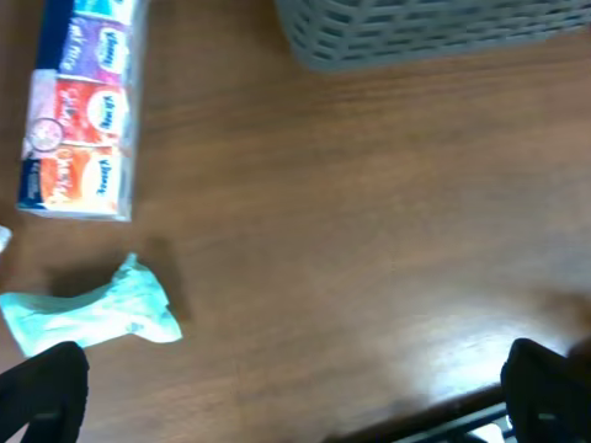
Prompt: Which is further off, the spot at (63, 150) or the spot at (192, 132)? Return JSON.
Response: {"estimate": "spot at (192, 132)"}

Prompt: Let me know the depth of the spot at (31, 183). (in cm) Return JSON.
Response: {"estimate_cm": 31.2}

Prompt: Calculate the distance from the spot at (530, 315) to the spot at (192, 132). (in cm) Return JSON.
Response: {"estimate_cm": 39.3}

